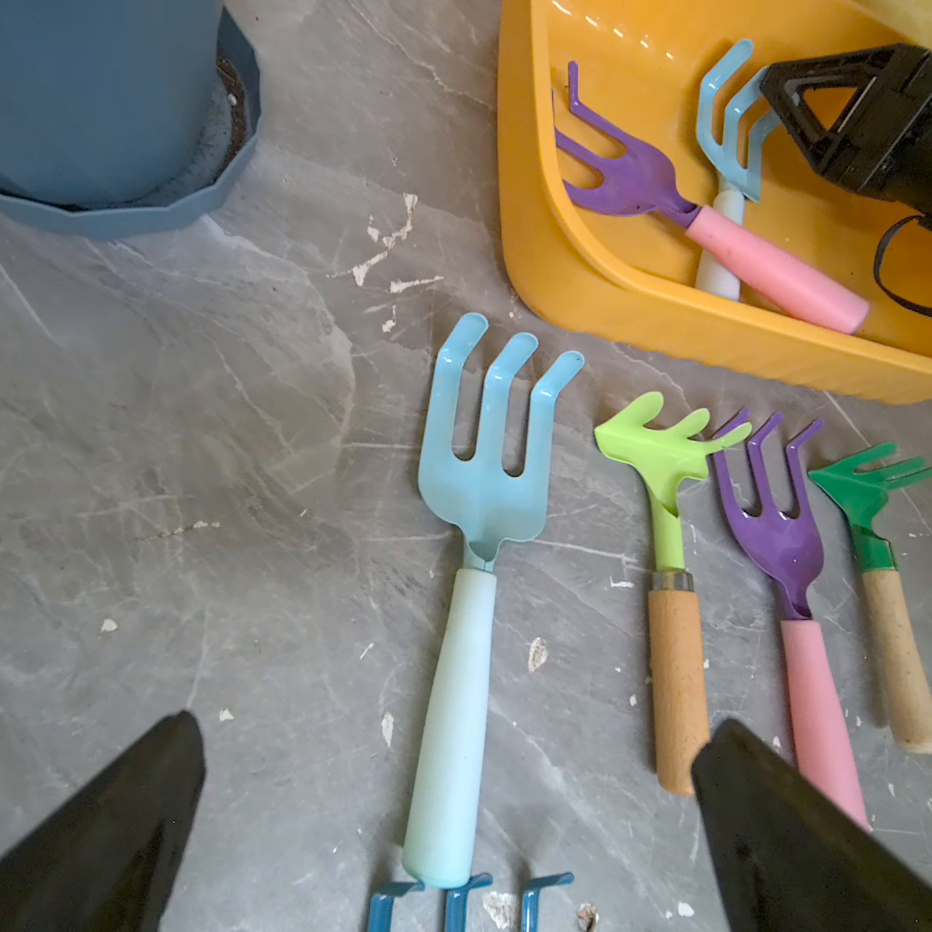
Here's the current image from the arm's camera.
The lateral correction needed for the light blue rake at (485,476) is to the right.
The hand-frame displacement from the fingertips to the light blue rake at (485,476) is 2 centimeters right, 3 centimeters down and 15 centimeters forward.
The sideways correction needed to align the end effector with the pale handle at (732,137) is 19 centimeters right.
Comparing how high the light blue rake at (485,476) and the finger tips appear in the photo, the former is higher.
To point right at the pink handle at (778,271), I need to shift 18 centimeters right and 4 centimeters up.
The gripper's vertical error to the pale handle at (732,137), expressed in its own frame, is 11 centimeters up.
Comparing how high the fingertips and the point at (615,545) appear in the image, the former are lower.
